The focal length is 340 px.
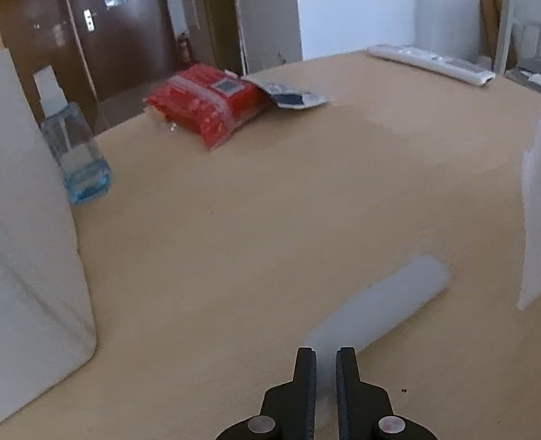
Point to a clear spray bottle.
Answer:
(72, 146)

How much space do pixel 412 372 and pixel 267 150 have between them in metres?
0.204

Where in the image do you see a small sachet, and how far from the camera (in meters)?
(294, 94), 0.312 meters

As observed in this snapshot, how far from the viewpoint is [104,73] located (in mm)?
3199

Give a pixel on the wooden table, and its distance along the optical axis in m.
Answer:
(266,194), 0.230 m

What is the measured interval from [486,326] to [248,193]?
169mm

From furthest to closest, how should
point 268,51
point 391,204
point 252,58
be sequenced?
point 252,58 > point 268,51 > point 391,204

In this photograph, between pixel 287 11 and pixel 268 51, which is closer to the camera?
pixel 287 11

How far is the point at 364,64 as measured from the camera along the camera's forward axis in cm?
43.3

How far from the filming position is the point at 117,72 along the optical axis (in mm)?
3262

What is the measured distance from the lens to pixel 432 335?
13.3 cm

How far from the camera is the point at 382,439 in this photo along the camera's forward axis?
64 millimetres

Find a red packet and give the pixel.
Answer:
(205, 105)

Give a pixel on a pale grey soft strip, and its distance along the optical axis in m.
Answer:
[382, 300], 0.143 m

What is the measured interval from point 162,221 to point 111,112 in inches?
127.59

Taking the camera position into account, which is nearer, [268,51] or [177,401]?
[177,401]

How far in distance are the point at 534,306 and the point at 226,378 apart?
15.6cm

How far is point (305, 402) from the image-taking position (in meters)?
0.083

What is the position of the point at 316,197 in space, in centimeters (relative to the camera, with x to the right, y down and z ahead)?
(2.9, -1.5, 21.9)

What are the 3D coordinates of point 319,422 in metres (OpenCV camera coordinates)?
(0.017, 0.078, 0.114)

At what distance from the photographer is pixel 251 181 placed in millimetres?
246

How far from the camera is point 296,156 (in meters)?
0.262
